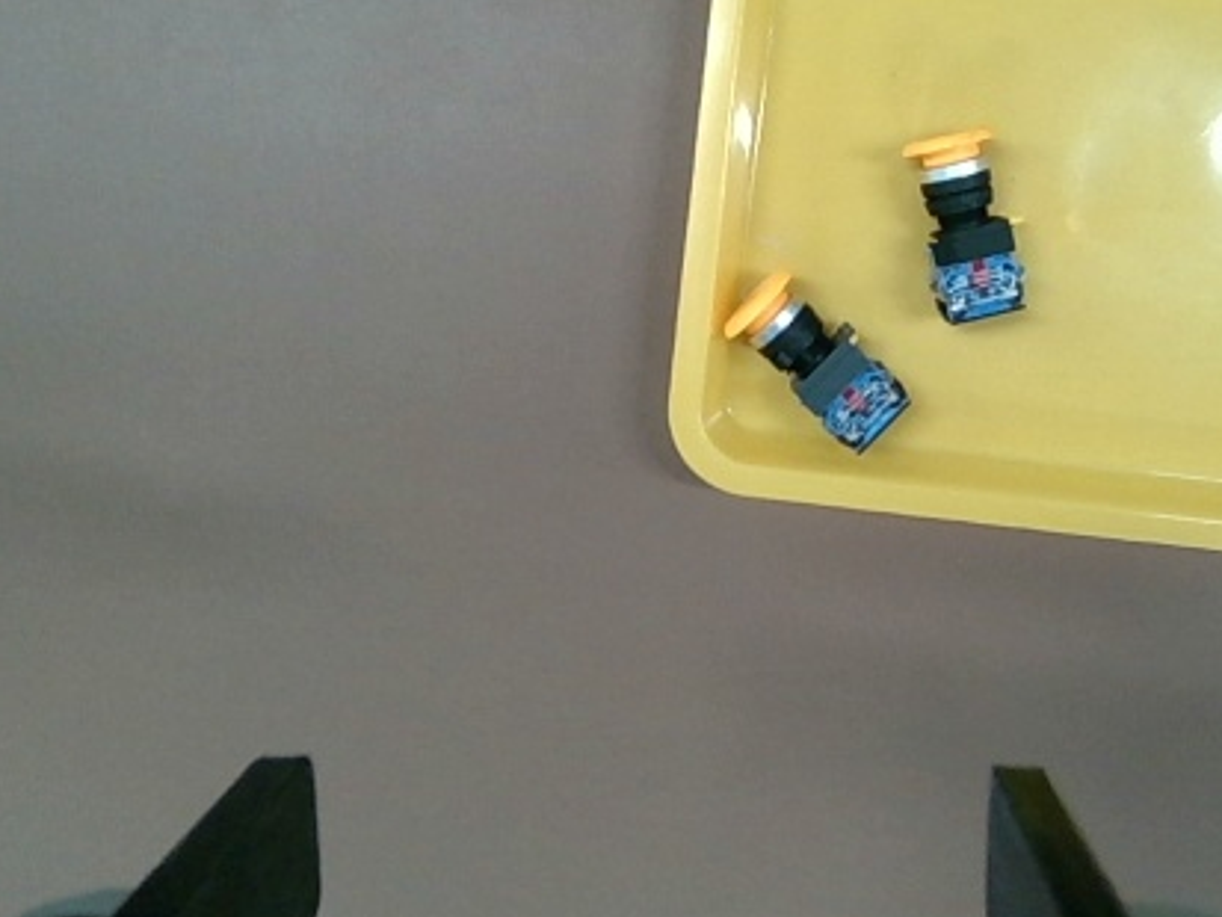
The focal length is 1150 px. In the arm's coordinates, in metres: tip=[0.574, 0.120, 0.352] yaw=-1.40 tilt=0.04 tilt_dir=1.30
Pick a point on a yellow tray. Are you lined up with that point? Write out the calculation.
Yellow tray: at (1202, 374)
Where the gripper would land: (735, 435)
Offset right in the image ≈ 0.206 m
Offset up in the image ≈ 0.024 m
Image right, in the arm's axes = (cos(yaw), sin(yaw)) = (cos(-1.40), sin(-1.40)) = (0.170, -0.985)
Image up, in the arm's axes = (-sin(yaw), cos(yaw)) = (0.985, 0.170)
Move = offset right × image right + offset up × image up = 0.206 × (0.170, -0.985) + 0.024 × (0.985, 0.170) = (0.059, -0.199) m
Target = tip + move = (0.574, 0.120) + (0.059, -0.199) = (0.633, -0.079) m
Distance to move = √(0.059² + (-0.199)²) = 0.208 m
Lined up (within 0.02 m)? 0.208 ≥ 0.02, so no
